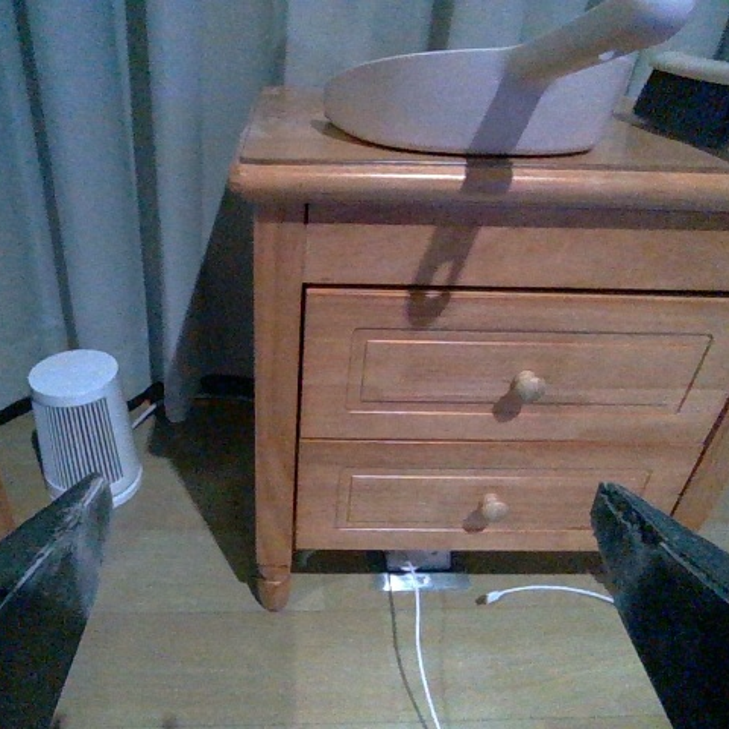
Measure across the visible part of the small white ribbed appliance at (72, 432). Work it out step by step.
True size ≈ 12.0 cm
Edges: (36, 441), (129, 420)
Size in the image = √((129 - 36)² + (441 - 420)²) = 95 px
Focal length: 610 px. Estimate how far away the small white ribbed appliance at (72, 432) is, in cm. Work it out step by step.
Distance = focal length × true size / size in the image = 610 × 12.0 / 95 = 77.1 cm
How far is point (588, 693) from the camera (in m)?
0.62
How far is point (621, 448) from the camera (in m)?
0.55
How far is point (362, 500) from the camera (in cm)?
58.3
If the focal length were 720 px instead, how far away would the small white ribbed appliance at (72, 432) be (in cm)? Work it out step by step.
Distance = focal length × true size / size in the image = 720 × 12.0 / 95 = 90.9 cm
